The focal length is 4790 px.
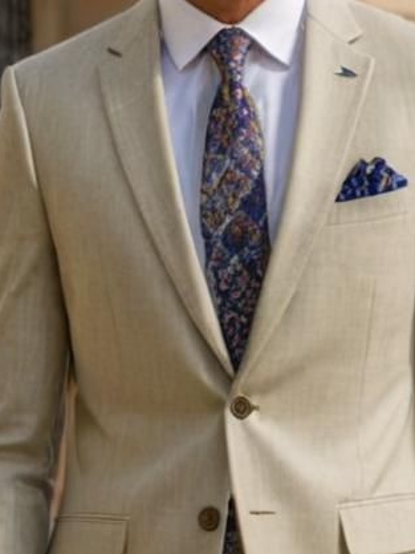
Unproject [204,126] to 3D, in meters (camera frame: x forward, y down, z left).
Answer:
(5.70, -0.18, 0.00)

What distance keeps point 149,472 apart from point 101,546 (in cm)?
11

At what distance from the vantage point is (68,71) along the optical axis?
5838 mm

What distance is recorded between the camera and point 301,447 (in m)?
5.48

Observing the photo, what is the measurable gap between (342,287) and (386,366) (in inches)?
4.6

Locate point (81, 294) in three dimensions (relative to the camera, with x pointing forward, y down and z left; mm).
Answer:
(5607, 20, 147)

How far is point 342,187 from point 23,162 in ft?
1.32

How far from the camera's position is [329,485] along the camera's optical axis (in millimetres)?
5469

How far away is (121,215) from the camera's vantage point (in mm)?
5572

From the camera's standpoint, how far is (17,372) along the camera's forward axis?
5659 mm

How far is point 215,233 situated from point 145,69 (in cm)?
26

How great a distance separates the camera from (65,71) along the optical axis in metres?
5.84

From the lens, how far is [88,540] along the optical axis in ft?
18.2

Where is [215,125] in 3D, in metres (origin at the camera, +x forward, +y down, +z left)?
(5.67, -0.18, -0.01)

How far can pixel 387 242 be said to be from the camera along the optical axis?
18.3 feet

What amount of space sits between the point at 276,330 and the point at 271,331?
20 mm

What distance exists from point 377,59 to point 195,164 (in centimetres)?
28

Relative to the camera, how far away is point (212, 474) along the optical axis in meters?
5.43
